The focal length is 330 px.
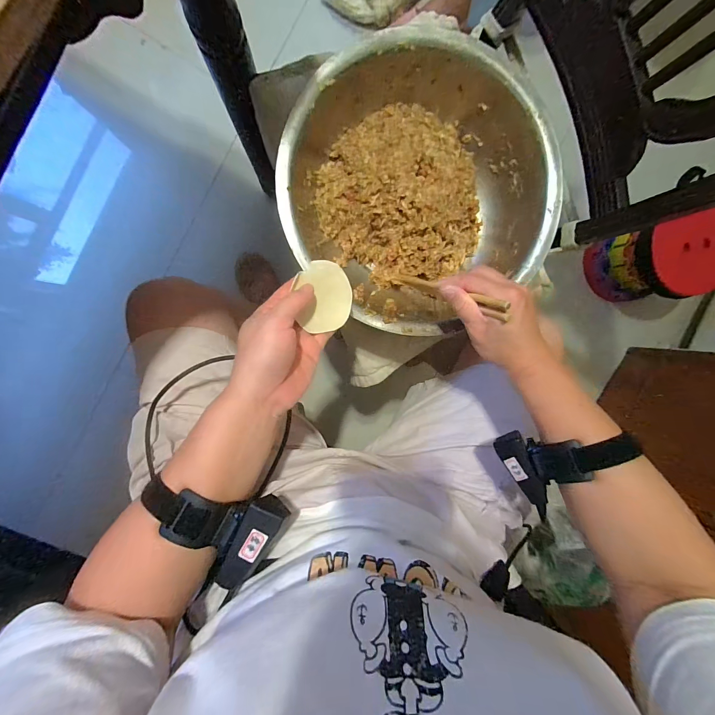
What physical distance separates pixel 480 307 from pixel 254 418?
0.240 metres

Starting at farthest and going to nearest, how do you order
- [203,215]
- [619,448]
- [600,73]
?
1. [203,215]
2. [600,73]
3. [619,448]

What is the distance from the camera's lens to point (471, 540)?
0.369 m

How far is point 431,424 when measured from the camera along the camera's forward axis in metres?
0.497

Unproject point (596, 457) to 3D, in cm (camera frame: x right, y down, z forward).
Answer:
(20.9, 8.7, 28.6)

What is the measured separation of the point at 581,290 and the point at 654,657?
38.21 inches

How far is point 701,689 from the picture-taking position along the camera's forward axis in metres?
0.190

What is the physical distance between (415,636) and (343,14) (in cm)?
124.5

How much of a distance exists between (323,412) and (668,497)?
2.538 ft

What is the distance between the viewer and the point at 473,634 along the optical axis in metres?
0.195

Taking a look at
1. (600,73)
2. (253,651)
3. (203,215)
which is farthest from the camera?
(203,215)

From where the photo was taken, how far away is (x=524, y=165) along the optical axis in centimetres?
42.8

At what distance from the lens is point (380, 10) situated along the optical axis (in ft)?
2.715

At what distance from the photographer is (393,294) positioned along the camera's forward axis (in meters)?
0.490

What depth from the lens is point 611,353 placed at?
1041mm

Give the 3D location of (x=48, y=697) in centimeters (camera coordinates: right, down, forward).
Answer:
(-16.2, 17.8, 17.1)

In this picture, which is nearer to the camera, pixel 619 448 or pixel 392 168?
pixel 619 448

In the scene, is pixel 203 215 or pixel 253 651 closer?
pixel 253 651

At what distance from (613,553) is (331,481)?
0.255 meters

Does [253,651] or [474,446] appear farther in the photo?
[474,446]

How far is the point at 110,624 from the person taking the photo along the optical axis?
218mm

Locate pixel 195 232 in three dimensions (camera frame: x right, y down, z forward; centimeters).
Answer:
(-45.4, -35.1, 91.5)

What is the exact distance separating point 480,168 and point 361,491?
47.8 cm
